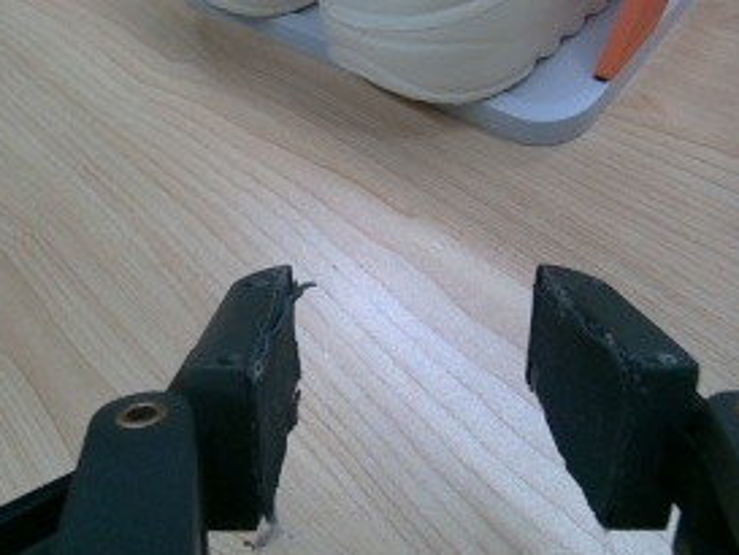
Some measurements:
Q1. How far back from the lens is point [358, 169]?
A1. Around 233 mm.

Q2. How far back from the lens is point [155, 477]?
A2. Around 60 mm.

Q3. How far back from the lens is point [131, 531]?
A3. Around 53 mm.

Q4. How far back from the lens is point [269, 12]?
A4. Around 270 mm.

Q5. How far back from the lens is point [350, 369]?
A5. Around 189 mm.

